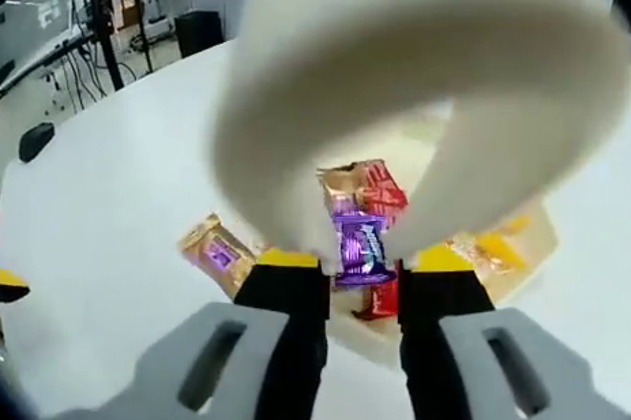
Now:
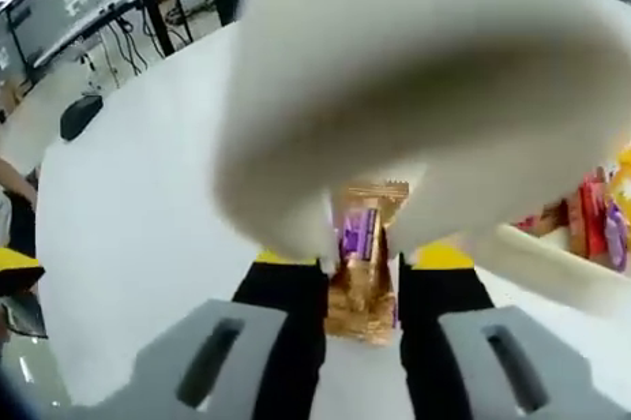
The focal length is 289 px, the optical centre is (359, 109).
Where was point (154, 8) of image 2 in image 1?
[108, 45]
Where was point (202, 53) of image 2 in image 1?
[136, 95]
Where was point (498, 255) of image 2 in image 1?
hidden
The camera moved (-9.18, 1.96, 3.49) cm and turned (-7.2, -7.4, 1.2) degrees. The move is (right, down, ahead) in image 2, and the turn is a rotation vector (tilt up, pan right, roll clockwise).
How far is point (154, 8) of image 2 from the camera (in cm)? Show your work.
In image 1: (108, 45)
Lens distortion: too large to triangulate
Estimated depth ≈ 57.2 cm
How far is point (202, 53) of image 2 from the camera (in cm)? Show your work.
In image 1: (136, 95)
Lens distortion: too large to triangulate
Estimated depth ≈ 40.7 cm
